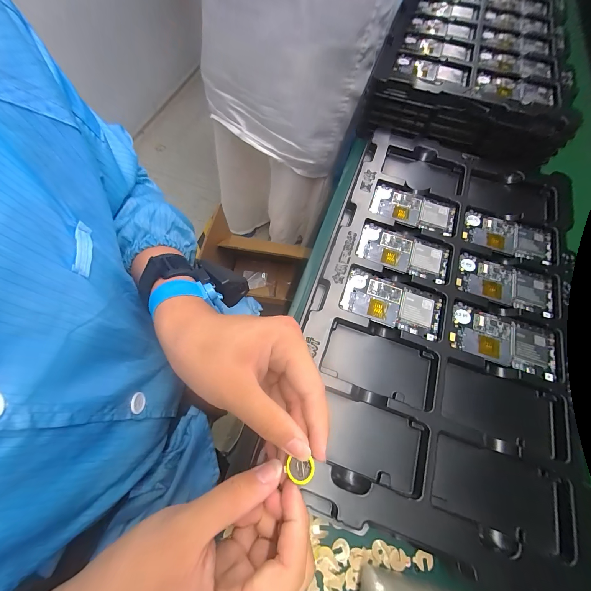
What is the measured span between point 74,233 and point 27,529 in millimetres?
207

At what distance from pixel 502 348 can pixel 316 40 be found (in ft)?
1.99

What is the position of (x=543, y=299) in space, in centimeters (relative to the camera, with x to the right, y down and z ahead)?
(33.3, 0.5, 36.0)

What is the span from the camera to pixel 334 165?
712mm

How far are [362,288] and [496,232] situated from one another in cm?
23.3

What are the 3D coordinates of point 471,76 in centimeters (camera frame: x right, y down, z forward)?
(31.0, -38.7, 47.4)

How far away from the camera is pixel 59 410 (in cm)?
19.0

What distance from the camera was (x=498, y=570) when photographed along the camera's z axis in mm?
241

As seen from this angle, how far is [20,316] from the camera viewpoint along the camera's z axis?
0.16 m

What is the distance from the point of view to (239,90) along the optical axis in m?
0.60

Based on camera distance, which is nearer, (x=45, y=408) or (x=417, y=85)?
(x=45, y=408)

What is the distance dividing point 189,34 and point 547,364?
1309 millimetres

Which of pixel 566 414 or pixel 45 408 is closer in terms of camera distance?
pixel 45 408

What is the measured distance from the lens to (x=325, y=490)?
26.4 cm

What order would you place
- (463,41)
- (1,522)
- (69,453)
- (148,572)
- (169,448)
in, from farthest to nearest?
(463,41)
(169,448)
(69,453)
(1,522)
(148,572)

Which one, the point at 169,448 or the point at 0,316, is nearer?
the point at 0,316

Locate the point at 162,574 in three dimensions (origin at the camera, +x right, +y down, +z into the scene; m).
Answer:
(-0.072, 0.152, 0.146)

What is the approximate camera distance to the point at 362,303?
1.150ft

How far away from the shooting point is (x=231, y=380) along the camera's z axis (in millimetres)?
181

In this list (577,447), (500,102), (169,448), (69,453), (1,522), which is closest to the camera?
(1,522)

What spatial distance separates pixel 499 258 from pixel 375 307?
0.672 ft

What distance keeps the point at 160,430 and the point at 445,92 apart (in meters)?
0.65

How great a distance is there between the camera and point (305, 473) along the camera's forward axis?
183 mm
